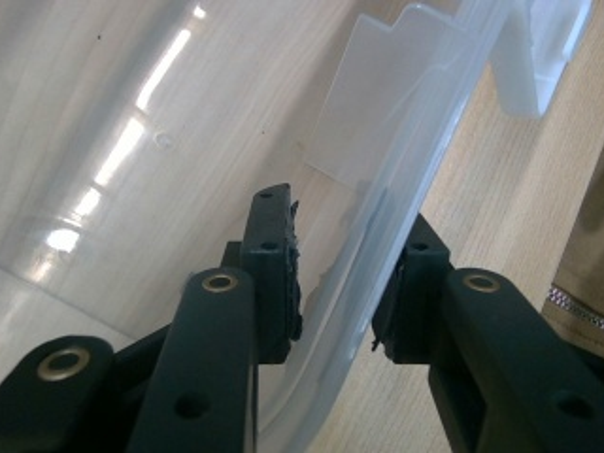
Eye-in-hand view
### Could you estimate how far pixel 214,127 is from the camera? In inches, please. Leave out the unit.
6.6

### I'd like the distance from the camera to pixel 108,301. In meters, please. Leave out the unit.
0.154

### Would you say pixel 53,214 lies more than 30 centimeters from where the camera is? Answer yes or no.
no

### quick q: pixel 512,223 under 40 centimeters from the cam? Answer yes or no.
yes

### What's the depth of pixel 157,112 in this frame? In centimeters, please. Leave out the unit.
16.6

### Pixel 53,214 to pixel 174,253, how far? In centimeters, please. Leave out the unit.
4.9

